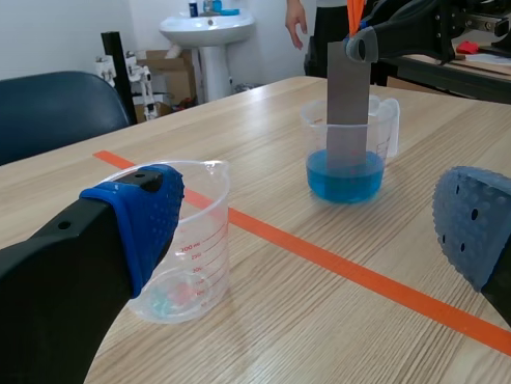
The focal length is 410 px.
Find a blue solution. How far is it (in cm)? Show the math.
Pixel: (355, 183)
Opposite edges: (308, 175), (382, 178)
Size in the image = √((382 − 308)² + (178 − 175)²) = 74 px
True size ≈ 7.3 cm
Depth = focal length × true size ÷ size in the image = 410 × 7.3 ÷ 74 = 40.4 cm
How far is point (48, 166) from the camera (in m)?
0.52
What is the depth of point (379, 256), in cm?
33.0
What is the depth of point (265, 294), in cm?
29.5
